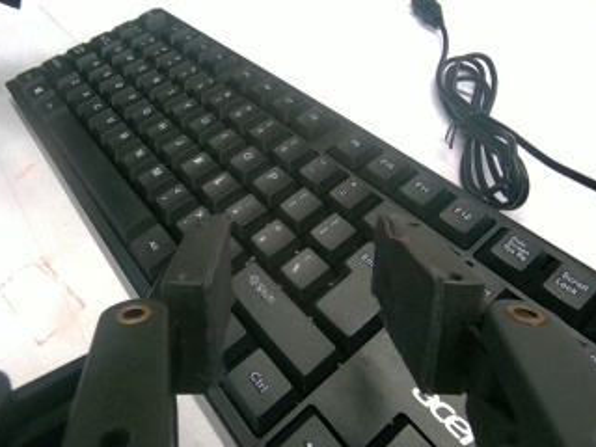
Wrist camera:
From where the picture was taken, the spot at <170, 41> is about 0.267 m away.
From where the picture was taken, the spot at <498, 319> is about 0.067 m away.
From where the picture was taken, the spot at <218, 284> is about 0.081 m away.
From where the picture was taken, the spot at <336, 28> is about 0.301 m away.
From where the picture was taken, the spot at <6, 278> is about 0.180 m away.
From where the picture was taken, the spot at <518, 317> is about 0.068 m away.
